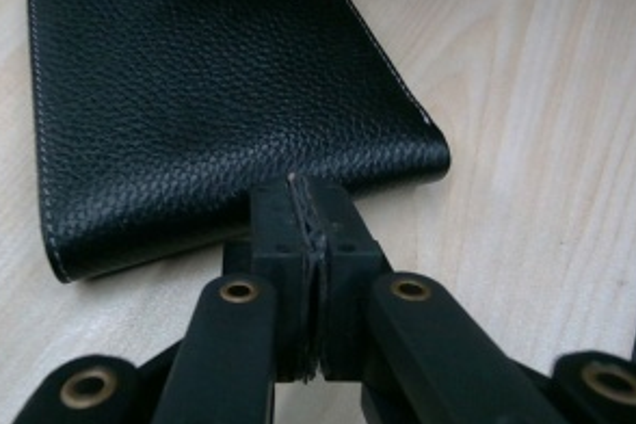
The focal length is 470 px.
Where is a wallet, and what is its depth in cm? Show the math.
Position in the image: (217, 85)
Edge pixels: (35, 124), (375, 39)
Size in the image = sqrt((375 - 35)**2 + (124 - 39)**2) = 350 px
Physical size ~ 9.6 cm
Depth = focal length * physical size / size in the image = 470 * 9.6 / 350 = 12.9 cm
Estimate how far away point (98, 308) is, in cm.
11.4
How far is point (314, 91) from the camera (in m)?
0.12
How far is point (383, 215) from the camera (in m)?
0.13
